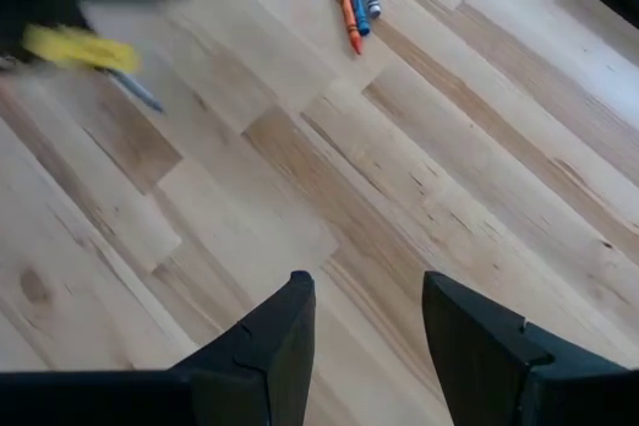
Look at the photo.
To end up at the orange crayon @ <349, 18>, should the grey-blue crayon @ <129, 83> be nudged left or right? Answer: Right.
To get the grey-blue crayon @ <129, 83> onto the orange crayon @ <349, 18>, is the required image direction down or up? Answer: Up.
